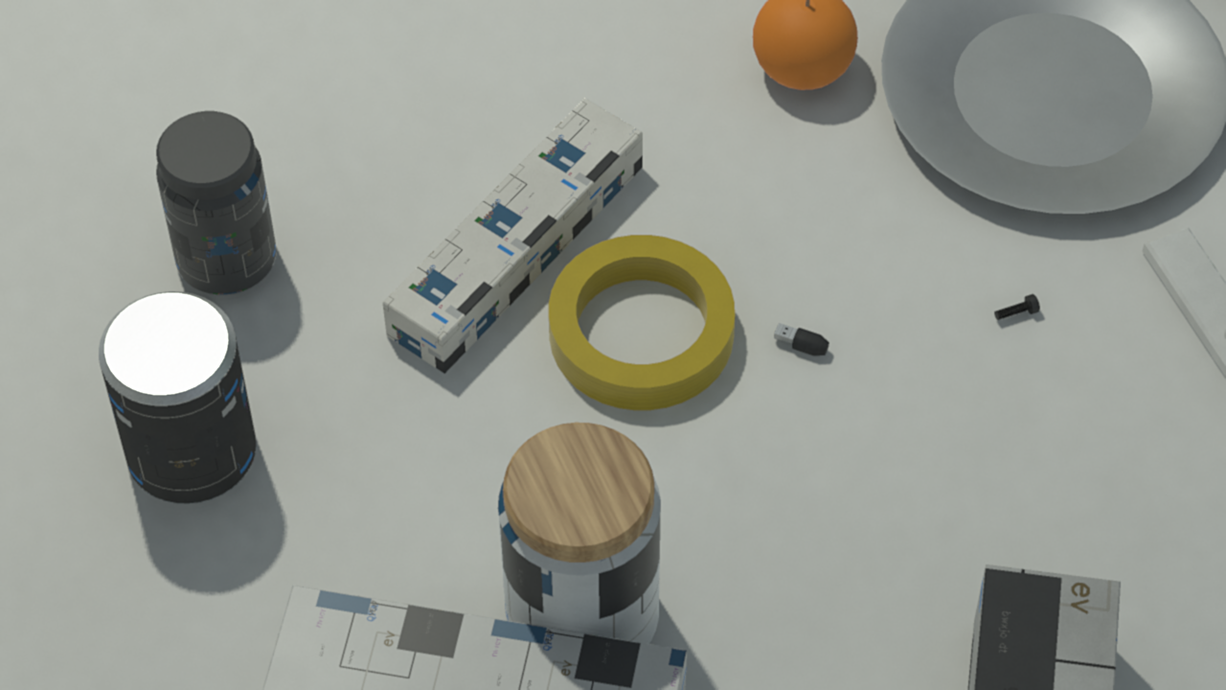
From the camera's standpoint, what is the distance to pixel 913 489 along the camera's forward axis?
1.62 metres

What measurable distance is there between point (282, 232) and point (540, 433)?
0.31 m

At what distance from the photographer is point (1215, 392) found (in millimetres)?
1660

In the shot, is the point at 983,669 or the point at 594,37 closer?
the point at 983,669

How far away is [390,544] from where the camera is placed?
5.267 feet

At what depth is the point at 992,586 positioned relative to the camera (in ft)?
4.97

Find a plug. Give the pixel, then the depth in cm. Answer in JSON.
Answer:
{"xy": [802, 339], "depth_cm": 166.8}

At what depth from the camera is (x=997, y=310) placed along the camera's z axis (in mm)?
1683

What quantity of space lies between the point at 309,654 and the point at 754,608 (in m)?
0.25

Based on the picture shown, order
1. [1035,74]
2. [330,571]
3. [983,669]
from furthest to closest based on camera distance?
[1035,74]
[330,571]
[983,669]

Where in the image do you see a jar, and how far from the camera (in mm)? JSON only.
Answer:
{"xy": [215, 202], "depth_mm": 1627}

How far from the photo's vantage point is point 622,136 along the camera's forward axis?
1722mm

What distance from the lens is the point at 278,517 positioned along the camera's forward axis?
1615 millimetres

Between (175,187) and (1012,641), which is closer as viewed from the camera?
(1012,641)

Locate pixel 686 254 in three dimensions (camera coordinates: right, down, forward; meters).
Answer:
(0.043, -0.053, 1.687)

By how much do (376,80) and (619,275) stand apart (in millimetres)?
217

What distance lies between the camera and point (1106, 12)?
1.81 m

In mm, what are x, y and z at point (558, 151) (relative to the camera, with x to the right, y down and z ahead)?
(-32, -115, 1716)

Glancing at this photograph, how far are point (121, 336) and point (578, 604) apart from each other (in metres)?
0.29
